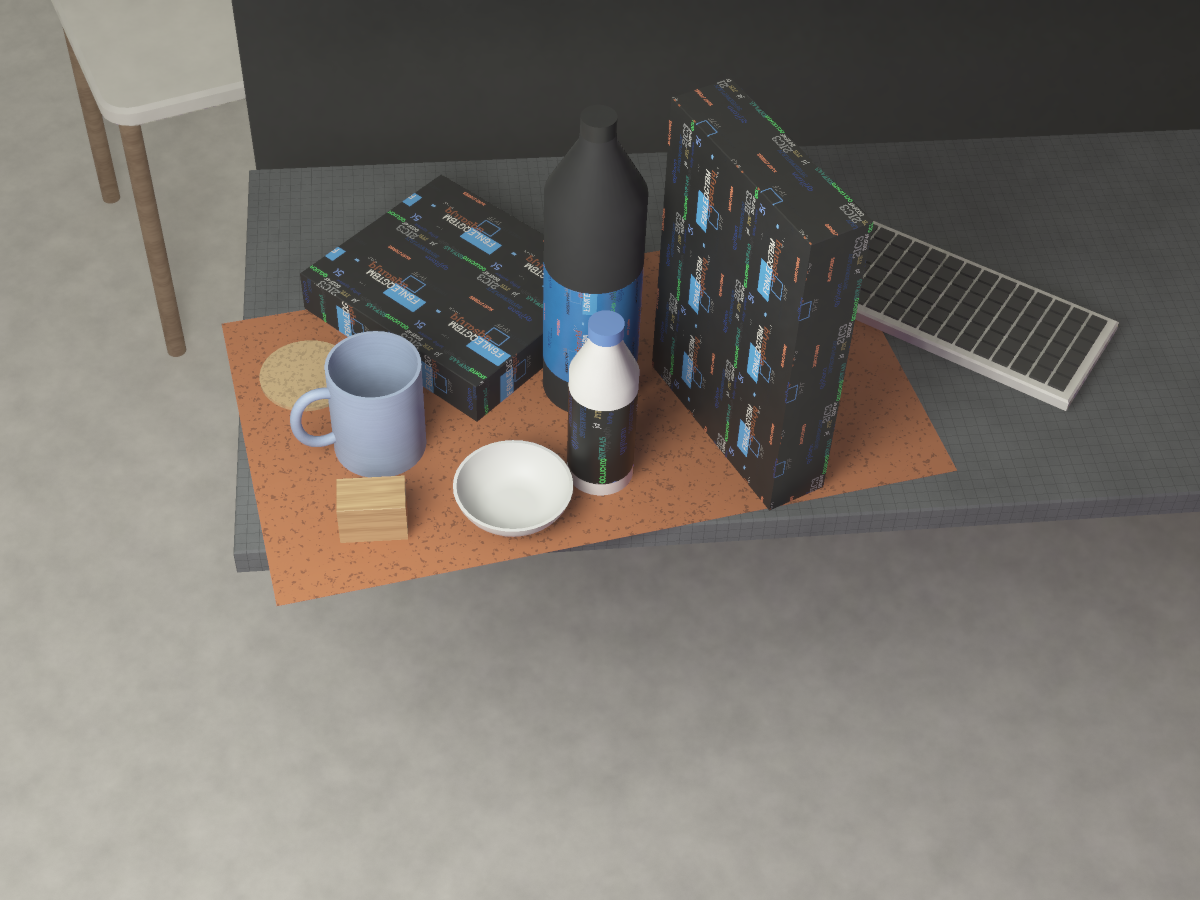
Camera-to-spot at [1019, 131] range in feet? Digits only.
7.0
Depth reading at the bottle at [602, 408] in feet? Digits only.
4.9
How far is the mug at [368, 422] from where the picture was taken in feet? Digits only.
5.0
